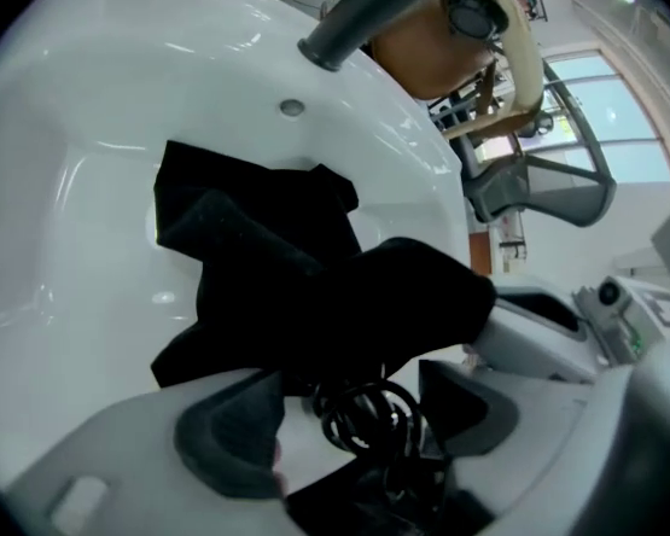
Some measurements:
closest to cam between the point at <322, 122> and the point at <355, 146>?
point at <322, 122>
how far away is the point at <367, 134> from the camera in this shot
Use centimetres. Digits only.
16.7
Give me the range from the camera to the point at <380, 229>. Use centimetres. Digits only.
32.7
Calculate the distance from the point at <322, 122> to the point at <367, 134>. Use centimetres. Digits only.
4.9
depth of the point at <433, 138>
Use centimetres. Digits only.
24.2
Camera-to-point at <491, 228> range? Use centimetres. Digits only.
83.3
